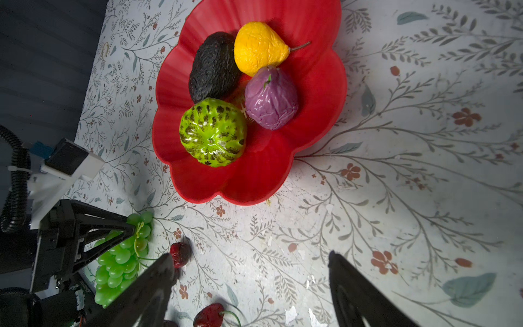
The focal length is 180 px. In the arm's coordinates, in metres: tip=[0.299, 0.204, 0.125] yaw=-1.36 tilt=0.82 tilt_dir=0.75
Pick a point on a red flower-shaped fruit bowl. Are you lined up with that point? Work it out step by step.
Red flower-shaped fruit bowl: at (304, 21)
Going straight down, the gripper lands at: (303, 231)
Gap right in the image ≈ 0.023 m
Gap up in the image ≈ 0.199 m
Image right, in the arm's axes = (cos(yaw), sin(yaw)) = (cos(-1.36), sin(-1.36)) = (0.209, -0.978)
Image up, in the arm's axes = (-sin(yaw), cos(yaw)) = (0.978, 0.209)
Move = gap right × image right + gap up × image up = 0.023 × (0.209, -0.978) + 0.199 × (0.978, 0.209) = (0.199, 0.019) m
New position = tip + move = (0.299, 0.204) + (0.199, 0.019) = (0.498, 0.223) m
Length of the move = √(0.199² + 0.019²) = 0.200 m
Lined up (within 0.02 m)? 0.200 ≥ 0.02, so no
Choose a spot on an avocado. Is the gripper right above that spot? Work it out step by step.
Avocado: at (215, 75)
Going straight down, the gripper lands at: (303, 231)
Gap right in the image ≈ -0.082 m
Gap up in the image ≈ 0.167 m
Image right, in the arm's axes = (cos(yaw), sin(yaw)) = (cos(-1.36), sin(-1.36)) = (0.209, -0.978)
Image up, in the arm's axes = (-sin(yaw), cos(yaw)) = (0.978, 0.209)
Move = gap right × image right + gap up × image up = -0.082 × (0.209, -0.978) + 0.167 × (0.978, 0.209) = (0.146, 0.115) m
New position = tip + move = (0.299, 0.204) + (0.146, 0.115) = (0.445, 0.319) m
Length of the move = √(0.146² + 0.115²) = 0.186 m
Lined up (within 0.02 m)? 0.186 ≥ 0.02, so no
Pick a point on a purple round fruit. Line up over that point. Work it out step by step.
Purple round fruit: at (271, 93)
Going straight down, the gripper lands at: (303, 231)
Gap right in the image ≈ -0.004 m
Gap up in the image ≈ 0.115 m
Image right, in the arm's axes = (cos(yaw), sin(yaw)) = (cos(-1.36), sin(-1.36)) = (0.209, -0.978)
Image up, in the arm's axes = (-sin(yaw), cos(yaw)) = (0.978, 0.209)
Move = gap right × image right + gap up × image up = -0.004 × (0.209, -0.978) + 0.115 × (0.978, 0.209) = (0.112, 0.028) m
New position = tip + move = (0.299, 0.204) + (0.112, 0.028) = (0.411, 0.232) m
Length of the move = √(0.112² + 0.028²) = 0.115 m
Lined up already (within 0.02 m)? 0.115 ≥ 0.02, so no
